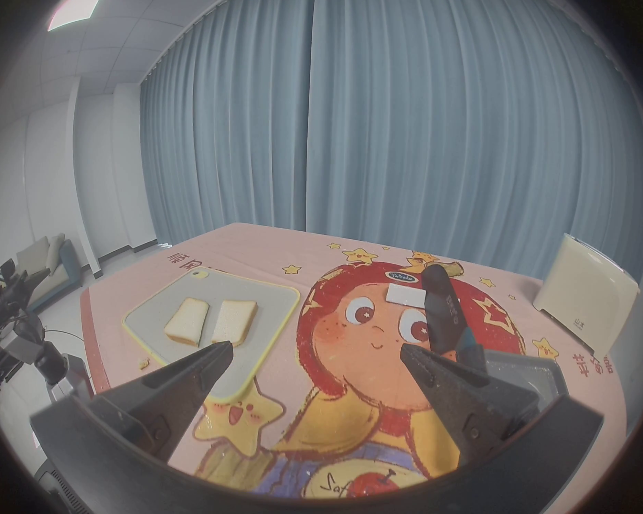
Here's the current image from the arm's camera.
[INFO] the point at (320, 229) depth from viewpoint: 109.2cm
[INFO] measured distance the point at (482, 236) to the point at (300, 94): 126.0cm
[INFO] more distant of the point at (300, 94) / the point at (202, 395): the point at (300, 94)
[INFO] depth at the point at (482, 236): 74.0cm
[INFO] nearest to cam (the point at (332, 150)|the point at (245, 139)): the point at (332, 150)
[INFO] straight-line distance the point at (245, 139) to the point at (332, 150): 69.5cm
